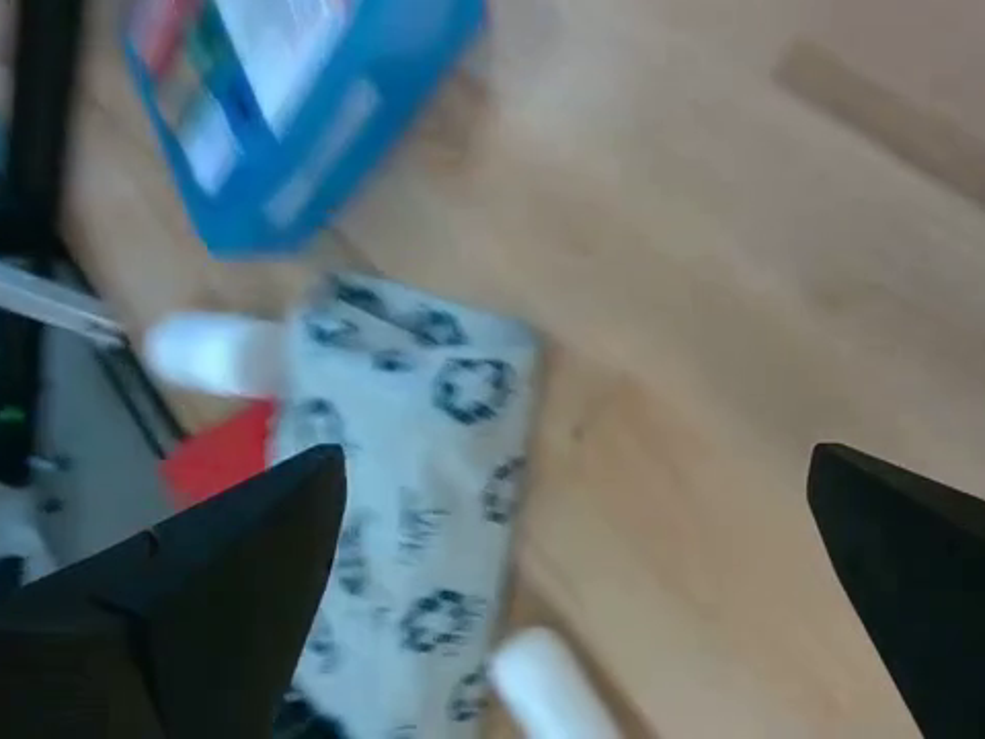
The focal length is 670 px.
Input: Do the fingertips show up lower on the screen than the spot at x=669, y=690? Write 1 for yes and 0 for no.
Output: 0
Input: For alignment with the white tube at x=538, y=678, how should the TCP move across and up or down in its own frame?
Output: left by 9mm and down by 122mm
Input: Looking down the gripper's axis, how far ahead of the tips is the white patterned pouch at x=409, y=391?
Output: around 124mm
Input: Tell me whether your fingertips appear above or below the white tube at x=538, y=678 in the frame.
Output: above
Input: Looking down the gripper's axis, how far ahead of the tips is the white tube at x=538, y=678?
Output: around 80mm
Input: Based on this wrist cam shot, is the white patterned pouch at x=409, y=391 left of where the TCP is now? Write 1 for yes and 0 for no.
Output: 1
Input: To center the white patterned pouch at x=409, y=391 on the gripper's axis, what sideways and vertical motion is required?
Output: left by 55mm and down by 34mm
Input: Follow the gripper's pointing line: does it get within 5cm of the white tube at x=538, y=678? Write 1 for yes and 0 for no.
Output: 0
